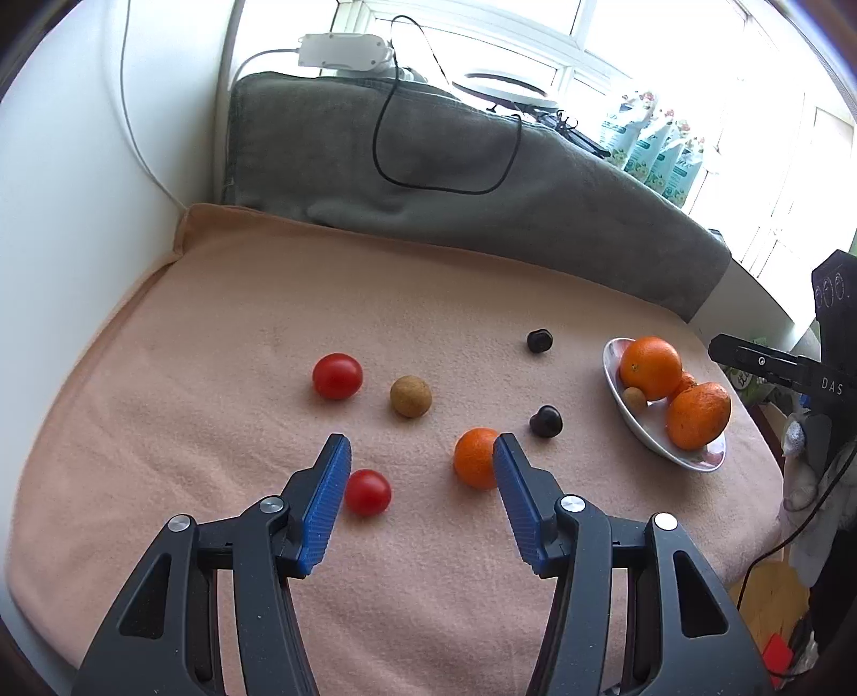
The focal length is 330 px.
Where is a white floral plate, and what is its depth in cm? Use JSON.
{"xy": [694, 462], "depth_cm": 20.9}
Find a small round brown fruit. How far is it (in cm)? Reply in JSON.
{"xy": [408, 392], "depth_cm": 21.2}
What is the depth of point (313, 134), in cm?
29.5
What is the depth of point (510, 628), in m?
0.124
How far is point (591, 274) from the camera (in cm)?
44.1
